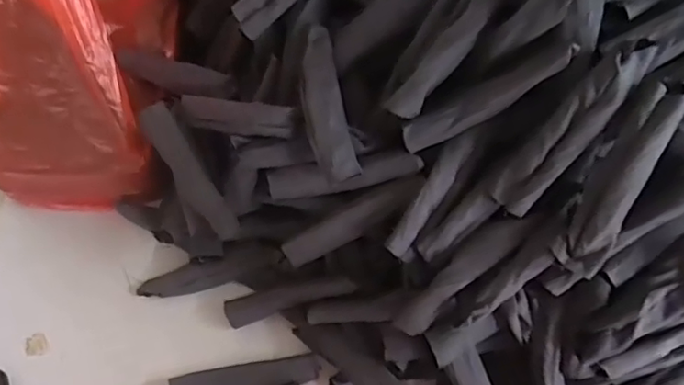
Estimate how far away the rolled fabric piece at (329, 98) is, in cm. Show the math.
Edge pixels: (309, 30), (344, 181)
True size ~ 13.7 cm
Apparent size = sqrt((344 - 309)**2 + (181 - 30)**2) = 155 px
Focal length ~ 590 px
Distance = focal length * true size / apparent size = 590 * 13.7 / 155 = 52.1 cm
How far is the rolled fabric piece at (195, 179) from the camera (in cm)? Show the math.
Edge pixels: (147, 108), (229, 239)
True size ~ 15.2 cm
Apparent size = sqrt((229 - 147)**2 + (239 - 108)**2) = 155 px
Distance = focal length * true size / apparent size = 590 * 15.2 / 155 = 57.9 cm
